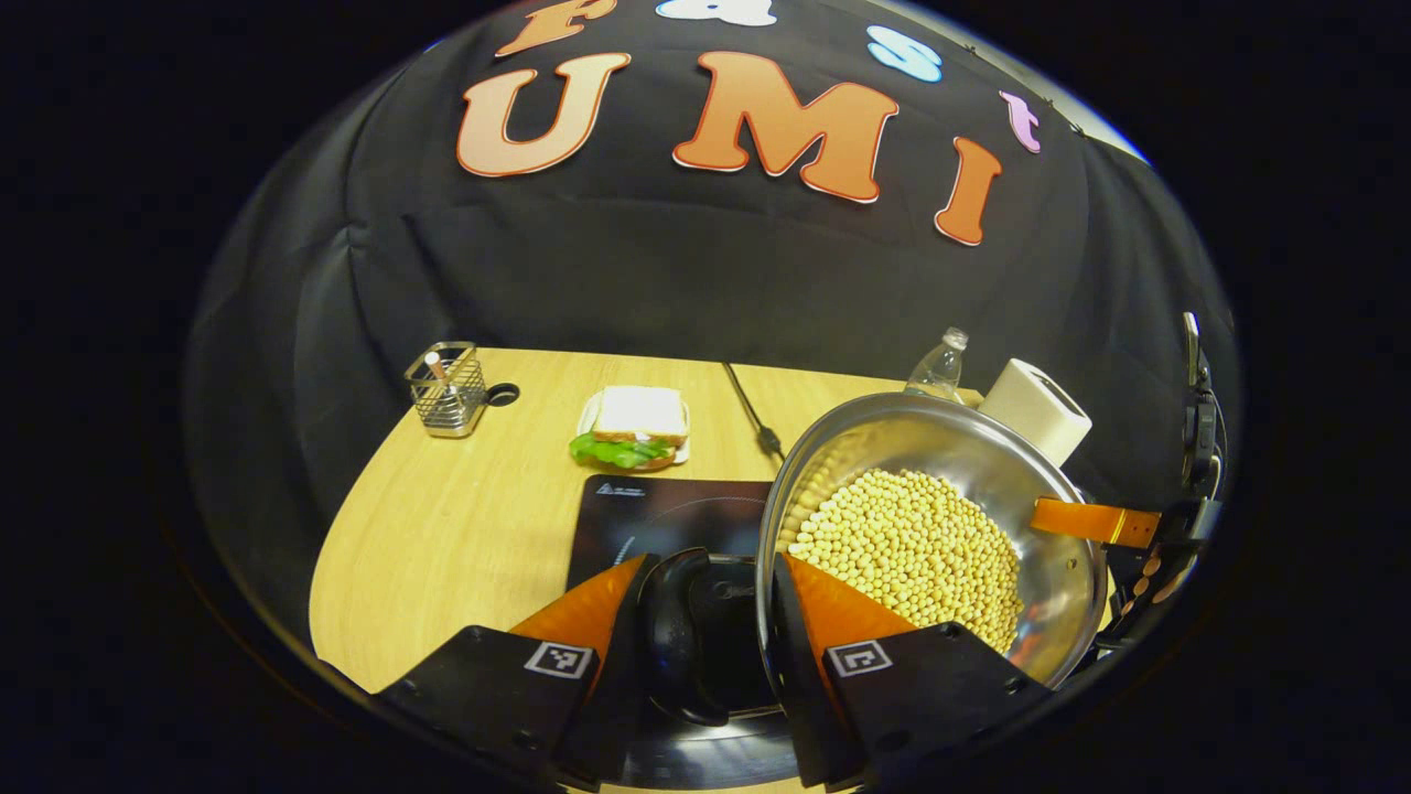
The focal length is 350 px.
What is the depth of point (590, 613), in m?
0.09
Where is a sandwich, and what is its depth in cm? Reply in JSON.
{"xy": [634, 439], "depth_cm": 37.2}
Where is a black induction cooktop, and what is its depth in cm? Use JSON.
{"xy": [644, 516], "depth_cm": 28.6}
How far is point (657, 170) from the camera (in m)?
0.41
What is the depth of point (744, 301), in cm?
57.9
